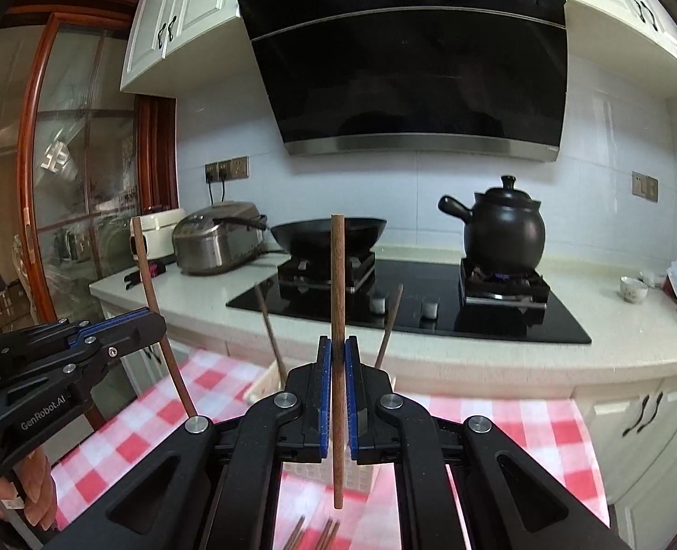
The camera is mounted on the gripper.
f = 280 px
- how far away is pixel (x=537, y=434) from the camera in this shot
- About 12.3 in.
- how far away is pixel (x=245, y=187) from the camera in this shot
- About 44.0 in.
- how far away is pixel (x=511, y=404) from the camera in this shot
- About 15.4 in.
